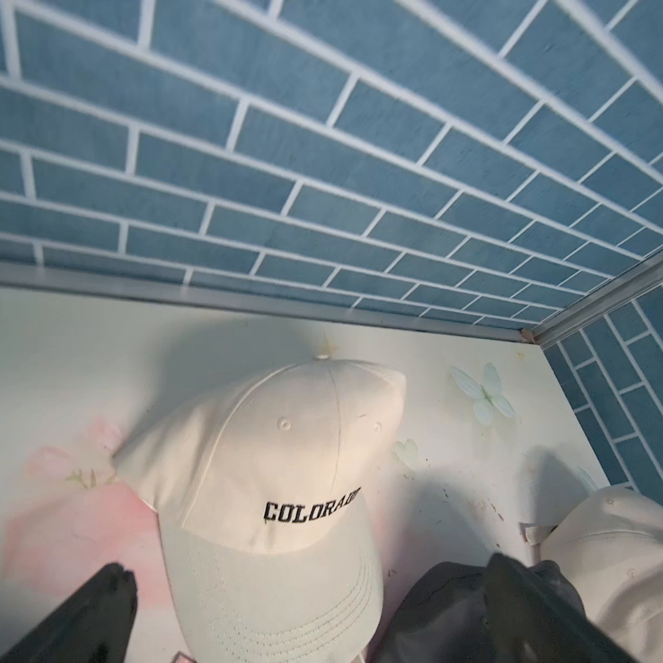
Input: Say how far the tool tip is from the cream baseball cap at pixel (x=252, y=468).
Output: About 14.8 cm from the cream baseball cap at pixel (x=252, y=468).
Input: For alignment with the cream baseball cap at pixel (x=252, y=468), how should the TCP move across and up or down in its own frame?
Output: The alignment correction needed for the cream baseball cap at pixel (x=252, y=468) in gripper coordinates is 3.6 cm left and 8.0 cm down.
